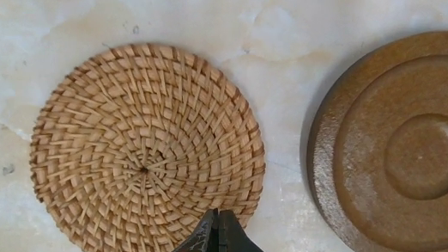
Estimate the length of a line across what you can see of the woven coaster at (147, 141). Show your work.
True size ≈ 10.7 cm
Opposite edges: (39, 199), (248, 104)
Size in pixels = √((248 - 39)² + (199 - 104)²) = 230 px
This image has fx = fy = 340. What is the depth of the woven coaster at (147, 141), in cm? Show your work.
Distance from the camera = focal length · true size / size in pixels = 340 · 10.7 / 230 = 15.8 cm
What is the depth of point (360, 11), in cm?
14.8
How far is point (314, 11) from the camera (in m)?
0.147
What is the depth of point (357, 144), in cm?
15.0
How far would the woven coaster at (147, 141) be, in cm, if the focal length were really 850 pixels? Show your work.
Distance from the camera = focal length · true size / size in pixels = 850 · 10.7 / 230 = 39.5 cm
